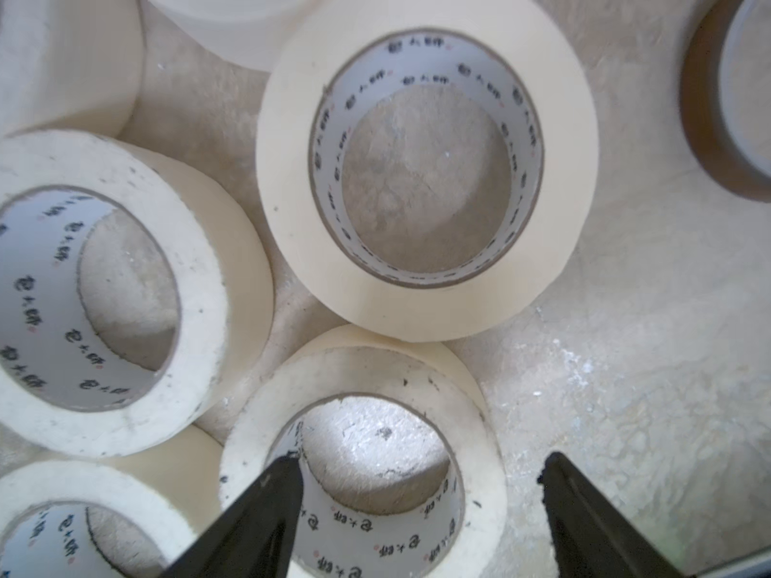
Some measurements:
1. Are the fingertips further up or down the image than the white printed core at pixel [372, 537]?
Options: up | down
up
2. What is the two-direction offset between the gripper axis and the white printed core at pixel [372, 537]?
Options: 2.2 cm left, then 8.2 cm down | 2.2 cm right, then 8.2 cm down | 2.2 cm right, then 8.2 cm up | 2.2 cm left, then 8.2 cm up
2.2 cm left, then 8.2 cm down
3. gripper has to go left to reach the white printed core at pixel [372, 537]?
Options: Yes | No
Yes
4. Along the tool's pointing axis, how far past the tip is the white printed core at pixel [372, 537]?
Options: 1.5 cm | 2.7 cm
2.7 cm
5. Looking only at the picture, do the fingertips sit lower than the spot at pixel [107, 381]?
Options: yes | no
yes
